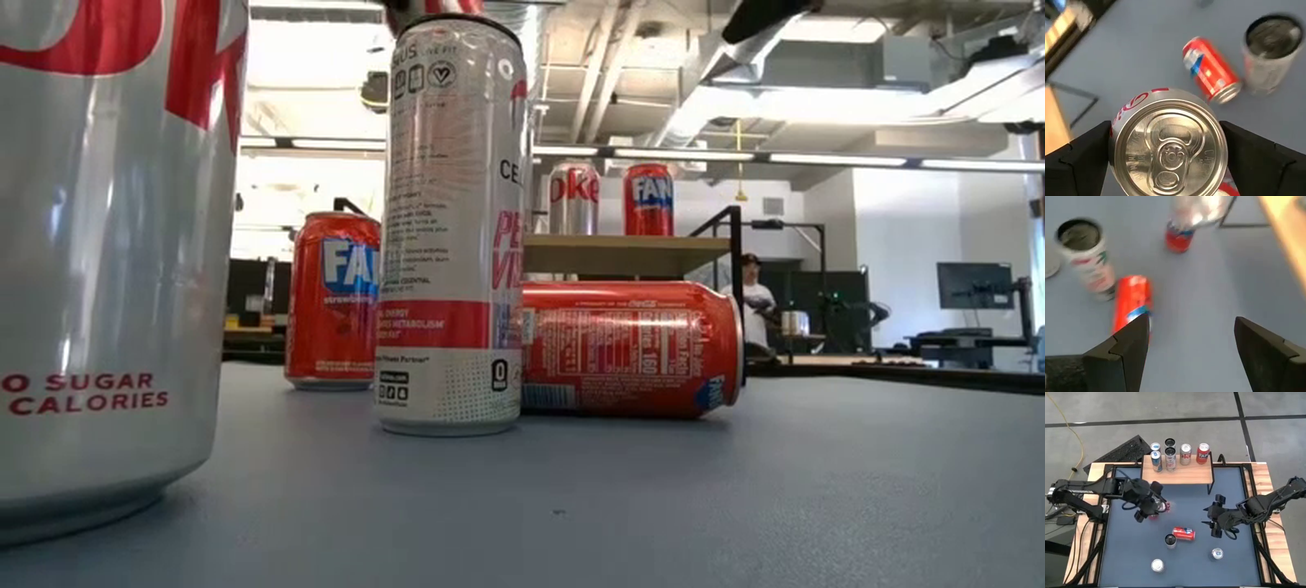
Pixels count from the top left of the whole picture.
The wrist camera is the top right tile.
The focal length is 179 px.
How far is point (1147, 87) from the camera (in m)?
0.435
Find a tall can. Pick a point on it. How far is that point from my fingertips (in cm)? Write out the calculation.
Where the fingertips would meet: at (1165, 129), depth ~ 11.0 cm
Tall can: at (1269, 51), depth ~ 18.6 cm
Forward = object depth - fingertip depth = 18.6 - 11.0 = 7.6 cm
Right of the fingertips ~ 11.7 cm
Down from the fingertips ~ -6.8 cm
Distance = sqrt(forward**2 + right**2 + down**2) = sqrt(7.6**2 + 11.7**2 + (-6.8)**2) = 15.5 cm
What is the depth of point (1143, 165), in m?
0.085
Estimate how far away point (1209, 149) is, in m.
0.085
